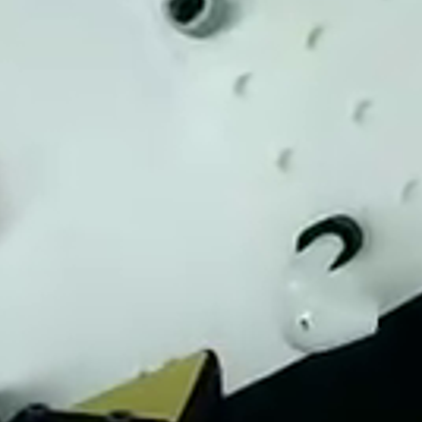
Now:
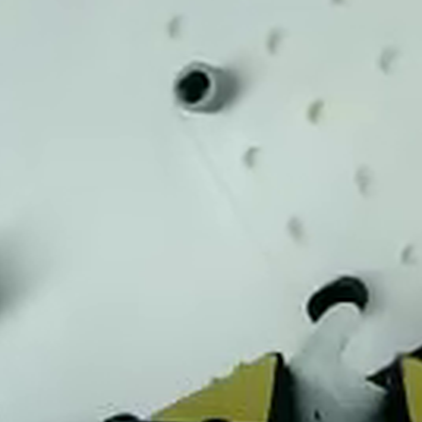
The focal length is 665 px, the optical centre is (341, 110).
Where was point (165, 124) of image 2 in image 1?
[152, 48]
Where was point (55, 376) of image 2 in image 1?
[21, 323]
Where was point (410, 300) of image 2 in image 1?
[409, 242]
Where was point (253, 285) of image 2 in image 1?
[238, 221]
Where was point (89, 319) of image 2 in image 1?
[61, 260]
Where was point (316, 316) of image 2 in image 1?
[303, 256]
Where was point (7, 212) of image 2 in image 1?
out of view
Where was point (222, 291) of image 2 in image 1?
[205, 229]
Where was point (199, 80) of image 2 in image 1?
out of view
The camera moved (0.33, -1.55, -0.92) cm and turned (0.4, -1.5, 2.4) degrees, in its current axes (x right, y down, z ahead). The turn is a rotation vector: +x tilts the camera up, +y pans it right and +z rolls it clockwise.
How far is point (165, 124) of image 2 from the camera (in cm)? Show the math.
Same point in image 1: (152, 48)
Lens distortion: too large to triangulate
Estimated depth ≈ 16.7 cm
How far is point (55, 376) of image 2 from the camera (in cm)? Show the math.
Same point in image 1: (21, 323)
Lens distortion: too large to triangulate
Estimated depth ≈ 17.1 cm
